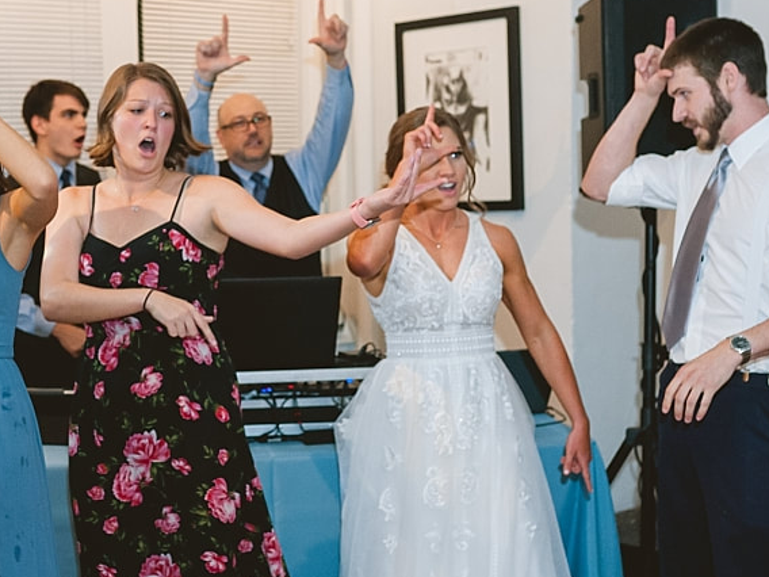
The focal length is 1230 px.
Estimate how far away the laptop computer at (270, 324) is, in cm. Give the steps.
Opposite edges: (215, 325), (338, 325)
Actual size ≈ 33.4 cm
Apparent size = 338 - 215 = 123 px
Depth = focal length × actual size / apparent size = 1230 × 33.4 / 123 = 334.0 cm
